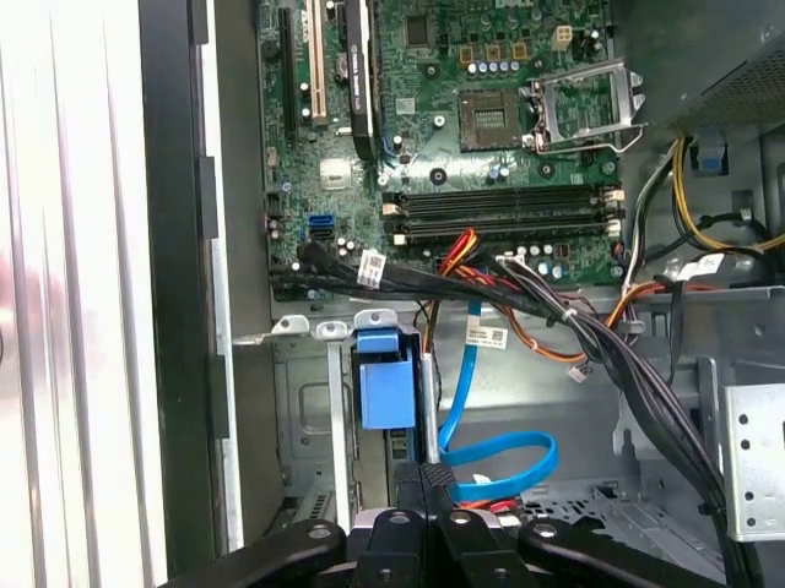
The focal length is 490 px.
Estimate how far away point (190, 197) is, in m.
0.180
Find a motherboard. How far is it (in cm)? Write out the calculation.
Pixel: (423, 119)
Opposite edges: (264, 143), (612, 143)
Size in pixels = 612 - 264 = 348 px
True size ≈ 23.7 cm
Depth = focal length · true size / size in pixels = 490 · 23.7 / 348 = 33.4 cm
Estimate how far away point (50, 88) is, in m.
0.361
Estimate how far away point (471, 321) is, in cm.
29.2
